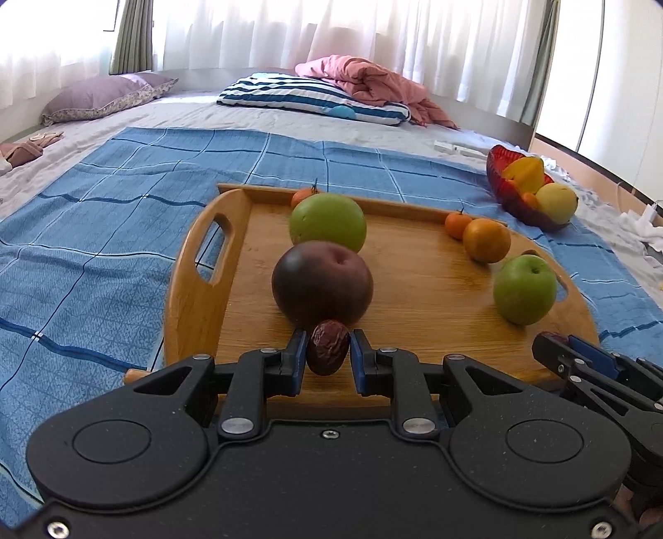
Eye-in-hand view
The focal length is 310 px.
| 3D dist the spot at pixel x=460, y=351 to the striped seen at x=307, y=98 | 100.4 centimeters |
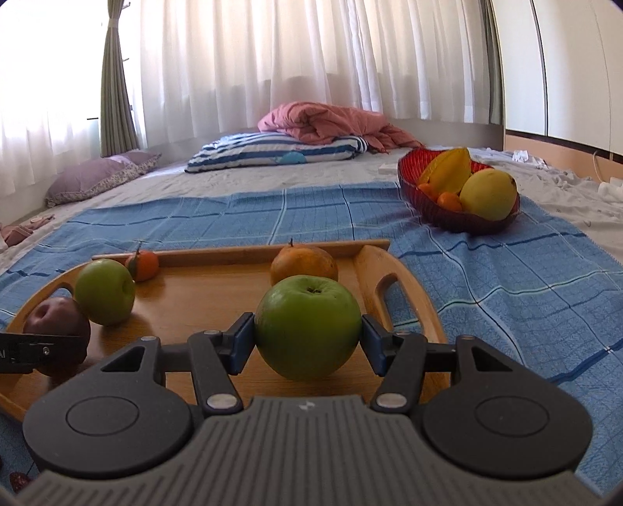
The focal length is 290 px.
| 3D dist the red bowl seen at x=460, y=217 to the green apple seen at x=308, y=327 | 33.0 centimeters |
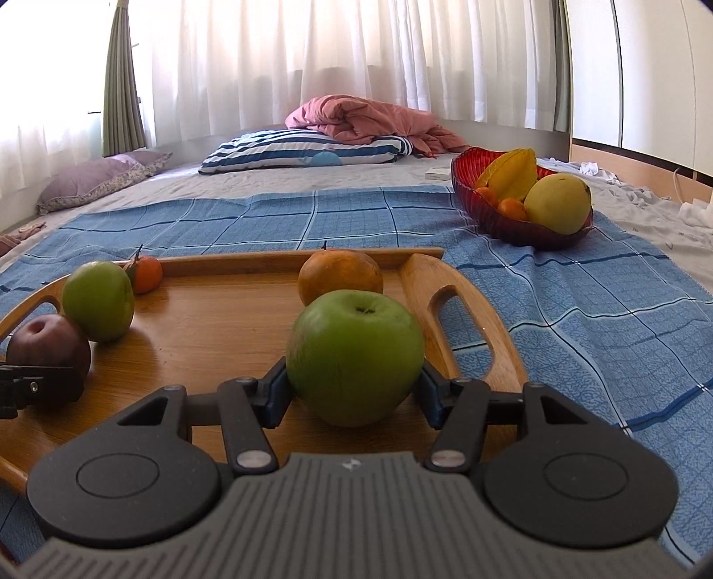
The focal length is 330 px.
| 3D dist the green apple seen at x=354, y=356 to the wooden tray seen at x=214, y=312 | 16.5 centimeters |
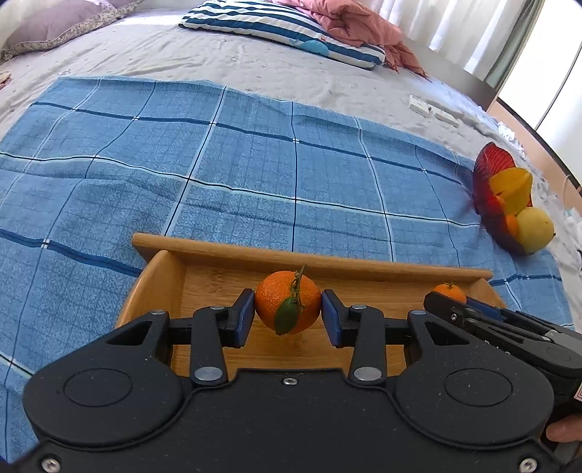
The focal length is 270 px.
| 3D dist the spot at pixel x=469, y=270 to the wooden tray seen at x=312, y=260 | 19.1 centimeters |
